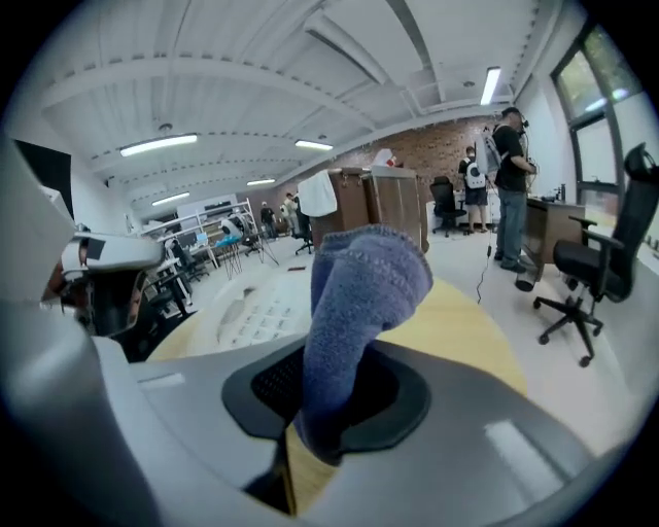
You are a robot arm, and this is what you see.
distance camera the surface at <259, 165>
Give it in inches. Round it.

approximately 165 in

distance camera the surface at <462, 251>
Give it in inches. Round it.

approximately 67 in

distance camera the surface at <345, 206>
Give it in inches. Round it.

approximately 32 in

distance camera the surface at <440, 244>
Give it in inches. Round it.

approximately 84 in

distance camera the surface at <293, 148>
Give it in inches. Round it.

approximately 151 in

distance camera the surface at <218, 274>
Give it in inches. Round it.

approximately 126 in

